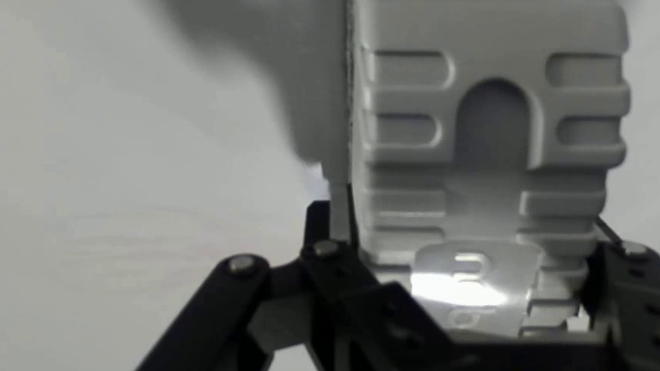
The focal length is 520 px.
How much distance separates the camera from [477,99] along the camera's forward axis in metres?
0.110

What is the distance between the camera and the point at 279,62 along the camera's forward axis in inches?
5.64

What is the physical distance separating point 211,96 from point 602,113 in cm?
10.1

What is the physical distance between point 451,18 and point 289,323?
75 mm

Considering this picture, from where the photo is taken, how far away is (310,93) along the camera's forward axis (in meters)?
0.151

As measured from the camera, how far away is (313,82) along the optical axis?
0.149 m

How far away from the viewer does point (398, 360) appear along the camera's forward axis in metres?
0.083

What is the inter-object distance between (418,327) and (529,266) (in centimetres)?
4.9

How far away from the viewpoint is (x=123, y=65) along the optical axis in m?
0.141

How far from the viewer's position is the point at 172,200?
0.176 m

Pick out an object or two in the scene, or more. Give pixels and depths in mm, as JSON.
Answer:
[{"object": "grey block eraser", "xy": [497, 30], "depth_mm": 105}]

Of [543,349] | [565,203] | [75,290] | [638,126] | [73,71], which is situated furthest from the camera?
[75,290]

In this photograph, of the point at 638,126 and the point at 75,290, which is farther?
the point at 75,290

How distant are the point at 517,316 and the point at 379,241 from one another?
1.67 inches

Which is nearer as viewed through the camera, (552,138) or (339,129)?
(552,138)

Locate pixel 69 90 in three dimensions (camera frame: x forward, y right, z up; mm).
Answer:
(145, -72, 26)

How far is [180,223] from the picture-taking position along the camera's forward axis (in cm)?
18.4

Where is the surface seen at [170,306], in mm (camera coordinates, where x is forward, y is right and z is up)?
(218, -64, -49)
